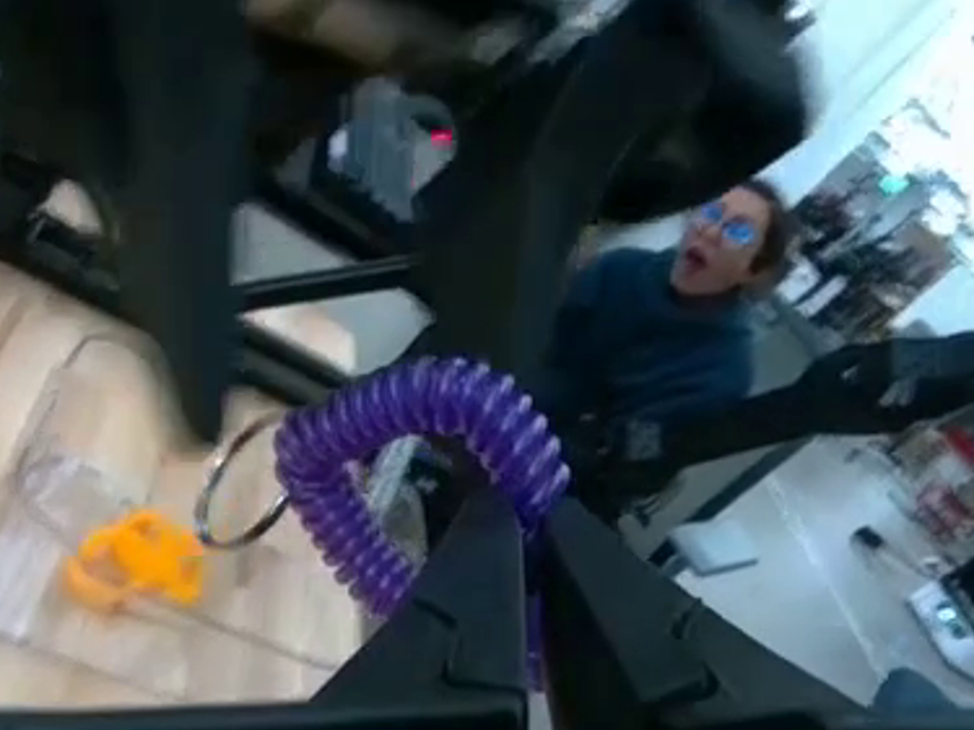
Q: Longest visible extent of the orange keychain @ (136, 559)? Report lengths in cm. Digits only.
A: 9.0
